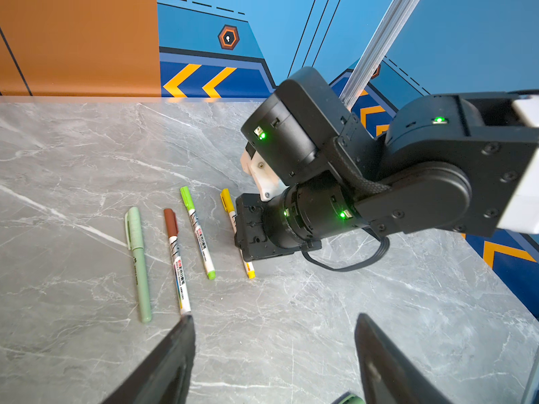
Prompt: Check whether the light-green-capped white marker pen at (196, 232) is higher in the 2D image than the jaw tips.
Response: Yes.

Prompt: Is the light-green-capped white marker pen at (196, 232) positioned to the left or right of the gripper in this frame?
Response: Left, that's it.

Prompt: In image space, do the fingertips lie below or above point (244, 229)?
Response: In the camera image, the fingertips are below point (244, 229).

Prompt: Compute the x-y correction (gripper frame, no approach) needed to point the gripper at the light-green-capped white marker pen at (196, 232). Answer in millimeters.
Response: You'd move 111 mm to the left and 92 mm down.

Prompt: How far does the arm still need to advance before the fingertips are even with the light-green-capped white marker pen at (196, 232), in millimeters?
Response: 197 mm from the fingertips.

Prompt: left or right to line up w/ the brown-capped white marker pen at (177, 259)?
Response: Left, judging by the image.

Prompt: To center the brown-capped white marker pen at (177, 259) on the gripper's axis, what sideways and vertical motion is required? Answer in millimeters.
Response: The sideways and vertical offset from the gripper's axis to the brown-capped white marker pen at (177, 259) is 125 mm to the left and 103 mm down.

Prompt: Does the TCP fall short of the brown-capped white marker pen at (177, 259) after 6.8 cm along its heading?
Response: yes

